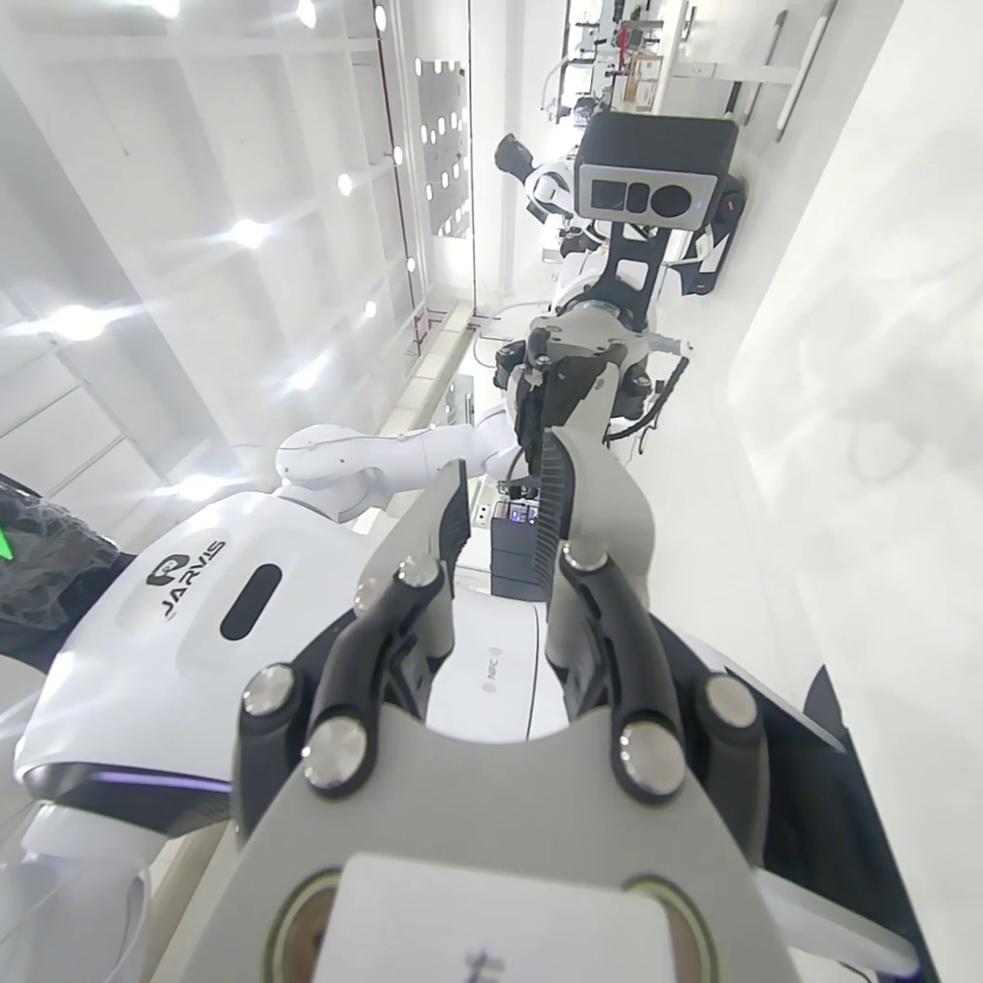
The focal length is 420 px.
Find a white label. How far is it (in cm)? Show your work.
Location: (401, 922)
Opposite edges: (330, 918), (666, 918)
Apparent size = 666 − 330 = 336 px
Actual size ≈ 3.7 cm
Depth = focal length × actual size / apparent size = 420 × 3.7 / 336 = 4.6 cm
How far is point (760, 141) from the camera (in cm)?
231.6
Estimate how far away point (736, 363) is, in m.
0.548
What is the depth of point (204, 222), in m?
4.002
